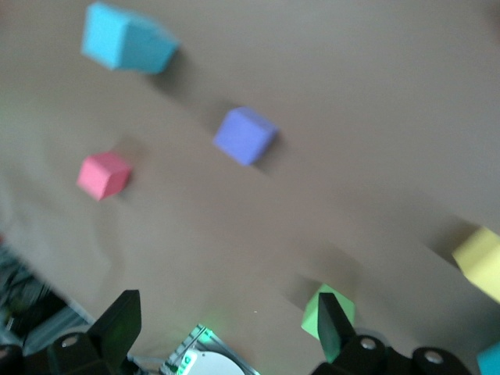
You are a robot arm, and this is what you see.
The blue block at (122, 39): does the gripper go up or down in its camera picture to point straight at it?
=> up
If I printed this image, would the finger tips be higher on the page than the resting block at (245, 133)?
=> no
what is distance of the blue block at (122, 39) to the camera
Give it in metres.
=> 0.397m
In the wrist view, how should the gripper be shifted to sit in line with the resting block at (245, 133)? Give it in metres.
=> 0.005m right, 0.107m up
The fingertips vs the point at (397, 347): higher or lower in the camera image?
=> higher
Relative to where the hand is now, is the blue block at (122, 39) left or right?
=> left
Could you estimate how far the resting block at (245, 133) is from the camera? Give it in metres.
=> 0.431m
